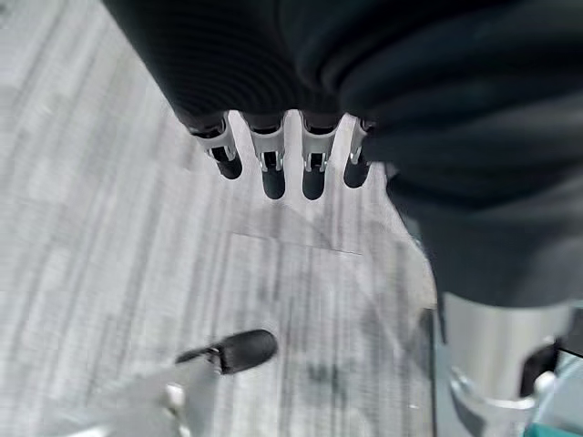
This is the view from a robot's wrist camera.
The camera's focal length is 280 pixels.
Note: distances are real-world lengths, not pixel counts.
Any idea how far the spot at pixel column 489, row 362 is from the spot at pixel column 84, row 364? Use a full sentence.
The distance from the spot at pixel column 489, row 362 to the spot at pixel column 84, row 364 is 53.3 centimetres.
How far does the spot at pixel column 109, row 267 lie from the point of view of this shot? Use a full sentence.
The spot at pixel column 109, row 267 lies at roughly 46.3 centimetres from the camera.
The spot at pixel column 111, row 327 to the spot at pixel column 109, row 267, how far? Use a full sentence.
In the real scene, the spot at pixel column 111, row 327 and the spot at pixel column 109, row 267 are separated by 9.5 centimetres, point to point.
